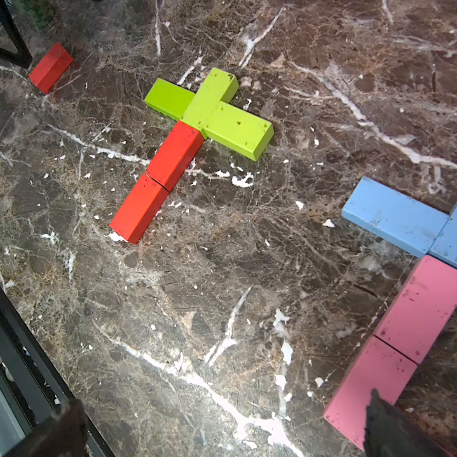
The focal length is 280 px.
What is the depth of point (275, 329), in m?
0.218
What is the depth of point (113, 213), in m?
0.301
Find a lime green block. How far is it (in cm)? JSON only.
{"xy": [236, 129], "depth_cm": 25.4}
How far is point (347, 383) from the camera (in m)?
0.181
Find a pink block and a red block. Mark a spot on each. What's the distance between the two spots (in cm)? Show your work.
Pink block: pixel (423, 306), depth ≈ 17.7 cm
Red block: pixel (47, 73), depth ≈ 37.3 cm
Gap across the image ≈ 44.7 cm
Depth gap = 37.3 - 17.7 = 19.6 cm
Distance = sqrt(gap across the image^2 + depth gap^2) = sqrt(44.7^2 + 19.6^2) = 48.8 cm
